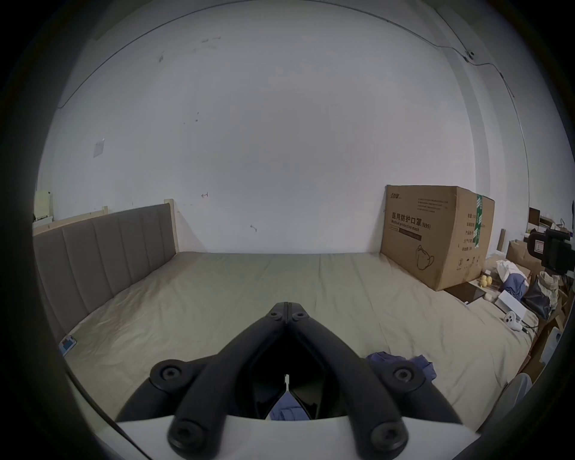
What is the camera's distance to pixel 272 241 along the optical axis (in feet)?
3.655

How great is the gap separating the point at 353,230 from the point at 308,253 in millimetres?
351

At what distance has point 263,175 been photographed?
101.9cm

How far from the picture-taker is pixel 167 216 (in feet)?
3.107

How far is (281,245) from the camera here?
3.680ft

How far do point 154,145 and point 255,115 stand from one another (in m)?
0.798

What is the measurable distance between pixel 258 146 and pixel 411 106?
130.9cm

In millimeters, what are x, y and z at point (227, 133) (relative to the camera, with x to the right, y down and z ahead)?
(-391, -631, 945)

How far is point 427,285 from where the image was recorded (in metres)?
0.639

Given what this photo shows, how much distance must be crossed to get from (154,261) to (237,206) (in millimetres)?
627

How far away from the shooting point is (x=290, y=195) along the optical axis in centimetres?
105.5

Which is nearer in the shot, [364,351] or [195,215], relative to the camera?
[364,351]

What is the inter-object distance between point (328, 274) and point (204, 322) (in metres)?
0.602

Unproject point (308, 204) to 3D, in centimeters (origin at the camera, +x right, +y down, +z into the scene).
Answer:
(13.4, -16.4, 107.4)

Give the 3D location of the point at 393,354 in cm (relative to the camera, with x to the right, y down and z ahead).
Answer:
(28.6, 33.6, 31.9)

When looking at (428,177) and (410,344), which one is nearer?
(410,344)

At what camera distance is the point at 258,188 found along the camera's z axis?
40.79 inches

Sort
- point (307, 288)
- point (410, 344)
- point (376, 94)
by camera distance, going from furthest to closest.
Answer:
point (376, 94) > point (307, 288) > point (410, 344)

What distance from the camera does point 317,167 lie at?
3.354 feet

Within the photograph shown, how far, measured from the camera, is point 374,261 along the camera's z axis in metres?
0.967

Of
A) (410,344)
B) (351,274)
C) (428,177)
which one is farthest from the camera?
(428,177)

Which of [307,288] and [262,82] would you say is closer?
[307,288]

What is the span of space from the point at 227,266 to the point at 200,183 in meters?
0.585
